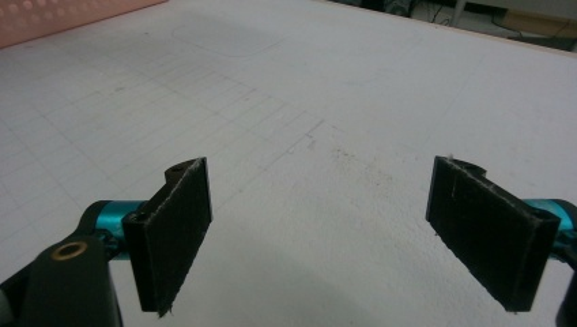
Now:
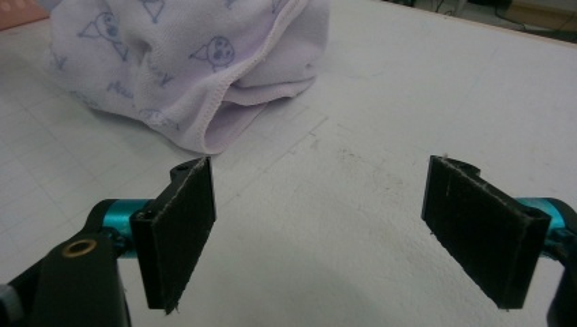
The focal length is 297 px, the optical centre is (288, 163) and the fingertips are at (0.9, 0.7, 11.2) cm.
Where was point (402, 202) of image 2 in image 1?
[391, 196]
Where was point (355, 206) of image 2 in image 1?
[349, 200]
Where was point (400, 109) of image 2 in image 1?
[392, 112]
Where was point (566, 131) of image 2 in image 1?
[547, 131]
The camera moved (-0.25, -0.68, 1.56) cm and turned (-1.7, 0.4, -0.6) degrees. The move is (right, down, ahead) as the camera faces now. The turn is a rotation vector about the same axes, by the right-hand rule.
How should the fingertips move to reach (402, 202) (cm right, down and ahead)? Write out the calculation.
Match in image 1: (391, 196)
Lens distortion: small
Corrected for the turn = (391, 196) rotated by (1.7, -0.4, 0.6) degrees = (388, 188)
Parallax in x = 388 - 402 = -14 px
Pixels from centre = 388 - 288 = 100 px
Depth = (focal length · move right - pixels from centre · move ahead) / parallax = (297 · (-0.25) - 100 · 1.56) / (-14) = (-74.25 - 156) / (-14) = -230.25 / (-14) = 16.4 cm
Right of the camera = (x - centre x) · depth / focal length = (402 - 288) · 16.4 / 297 = 6.3 cm
Down from the camera = (y - centre y) · depth / focal length = (202 - 163) · 16.4 / 297 = 2.2 cm
From the fingertips = (right, down, depth) - fingertips = (6.3, 2.2, 16.4) - (0.9, 0.7, 11.2) = (5.4, 1.5, 5.2) cm
Between the fingers? no
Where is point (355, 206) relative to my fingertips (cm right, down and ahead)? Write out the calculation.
Match in image 1: (349, 200)
Lens distortion: small
Corrected for the turn = (349, 200) rotated by (1.7, -0.4, 0.6) degrees = (346, 192)
Parallax in y = 192 - 206 = -14 px
Pixels from centre = 192 - 163 = 29 px
Depth = (focal length · move down - pixels from centre · move ahead) / parallax = (297 · (-0.68) - 29 · 1.56) / (-14) = (-201.96 - 45.24) / (-14) = -247.2 / (-14) = 17.7 cm
Right of the camera = (x - centre x) · depth / focal length = (355 - 288) · 17.7 / 297 = 4.0 cm
Down from the camera = (y - centre y) · depth / focal length = (206 - 163) · 17.7 / 297 = 2.6 cm
From the fingertips = (right, down, depth) - fingertips = (4.0, 2.6, 17.7) - (0.9, 0.7, 11.2) = (3.1, 1.9, 6.5) cm
Between the fingers? no
